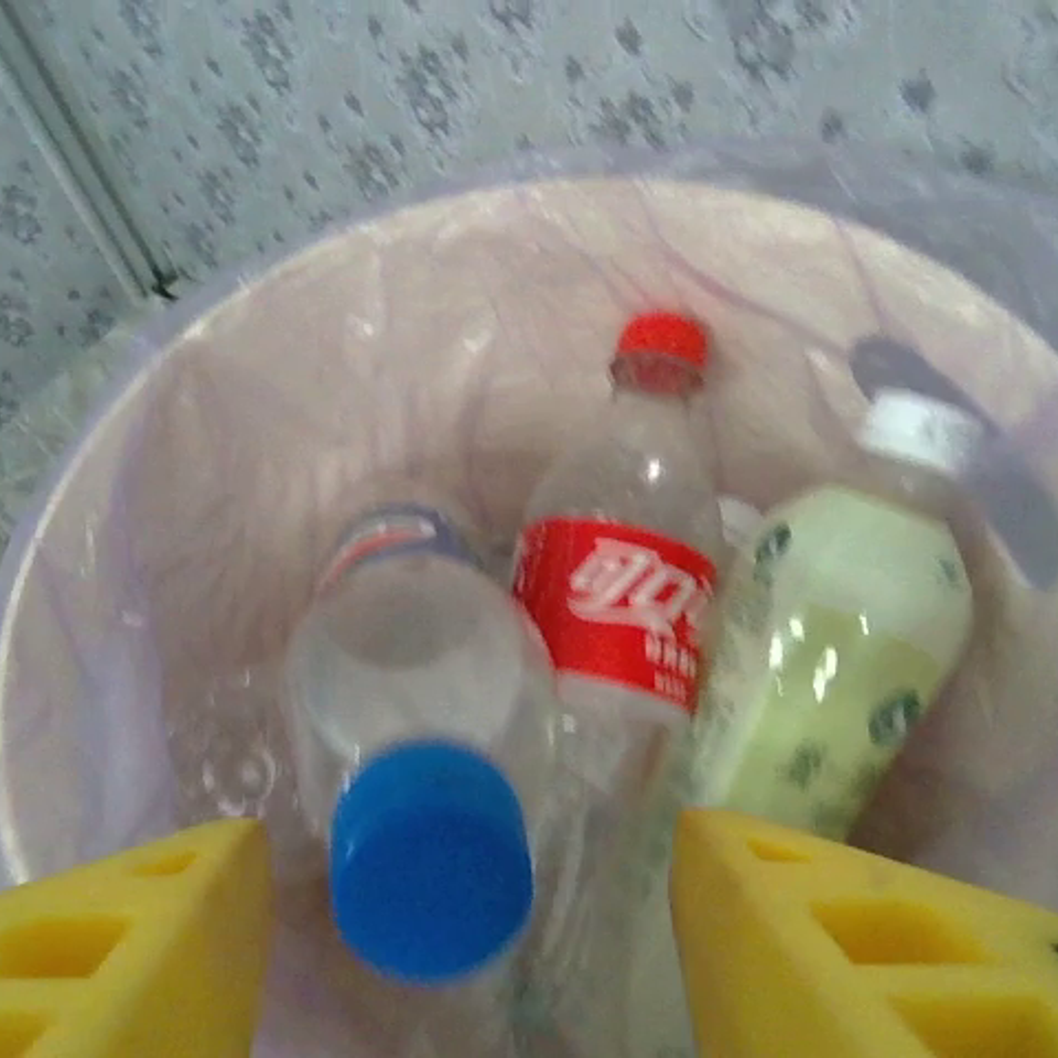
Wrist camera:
Between the greenish bottle at 847,642 and the pink bag, the object deeper in the scene is the pink bag.
The blue-cap bottle at 419,772 measures 3 centimetres across.
